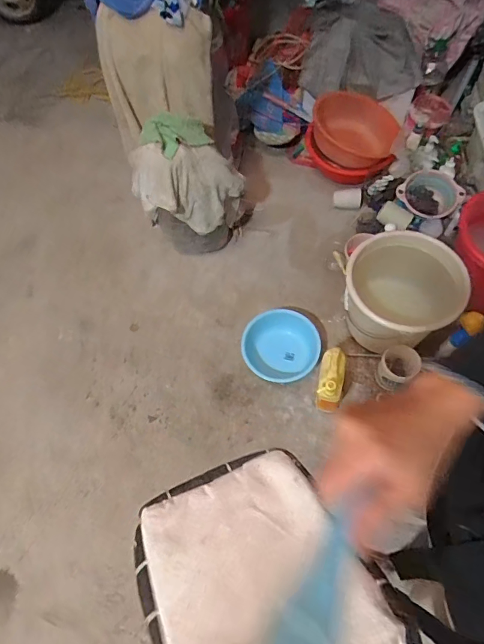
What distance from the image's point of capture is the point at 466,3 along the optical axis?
200.2 cm

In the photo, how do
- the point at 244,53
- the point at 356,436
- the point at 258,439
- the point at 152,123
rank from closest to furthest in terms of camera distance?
the point at 356,436
the point at 152,123
the point at 258,439
the point at 244,53

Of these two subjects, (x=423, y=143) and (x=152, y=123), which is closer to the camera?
(x=152, y=123)

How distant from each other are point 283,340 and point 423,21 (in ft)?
5.48

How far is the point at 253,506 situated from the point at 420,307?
47.50 inches

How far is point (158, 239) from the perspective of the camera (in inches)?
65.56

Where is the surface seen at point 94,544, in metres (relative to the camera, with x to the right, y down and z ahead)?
(-0.434, 0.657, 1.214)

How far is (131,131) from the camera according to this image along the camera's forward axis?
1.44m

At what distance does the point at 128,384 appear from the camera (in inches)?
55.81

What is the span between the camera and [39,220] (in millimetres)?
1806

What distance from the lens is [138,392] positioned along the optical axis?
140.3 centimetres

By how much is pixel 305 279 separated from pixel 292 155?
2.149ft

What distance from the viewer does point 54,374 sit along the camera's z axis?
4.715ft

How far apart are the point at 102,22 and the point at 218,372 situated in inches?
43.92

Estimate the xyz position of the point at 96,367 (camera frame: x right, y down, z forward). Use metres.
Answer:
(-0.514, 0.161, 1.462)

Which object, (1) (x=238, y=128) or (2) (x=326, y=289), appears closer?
(2) (x=326, y=289)

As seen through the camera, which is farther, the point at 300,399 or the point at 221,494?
the point at 300,399

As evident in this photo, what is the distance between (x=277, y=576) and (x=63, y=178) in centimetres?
192.3

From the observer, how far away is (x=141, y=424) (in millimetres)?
1365

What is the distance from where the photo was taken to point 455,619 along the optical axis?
0.38 meters

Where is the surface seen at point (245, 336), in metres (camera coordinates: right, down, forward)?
(0.011, 0.048, 1.348)

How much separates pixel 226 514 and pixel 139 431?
1101mm

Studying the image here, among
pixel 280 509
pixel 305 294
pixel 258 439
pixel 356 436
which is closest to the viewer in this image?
pixel 356 436
